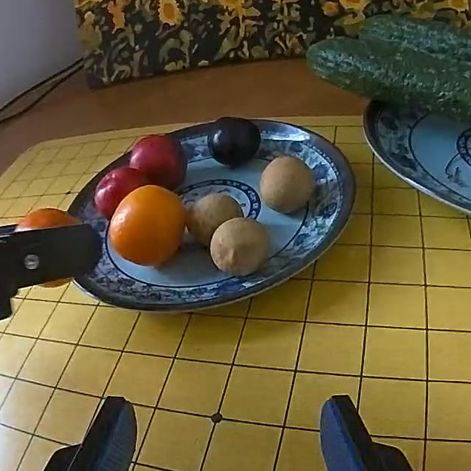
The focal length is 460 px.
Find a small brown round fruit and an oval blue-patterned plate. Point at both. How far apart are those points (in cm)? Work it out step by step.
Small brown round fruit: at (239, 244), depth ≈ 17.7 cm
Oval blue-patterned plate: at (186, 281), depth ≈ 19.6 cm
Difference across the image ≈ 2.7 cm
Depth difference = 19.6 - 17.7 = 1.9 cm
Distance = √(difference across the image² + depth difference²) = √(2.7² + 1.9²) = 3.3 cm
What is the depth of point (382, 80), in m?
0.22
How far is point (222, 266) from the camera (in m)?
0.18
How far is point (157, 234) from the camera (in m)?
0.19
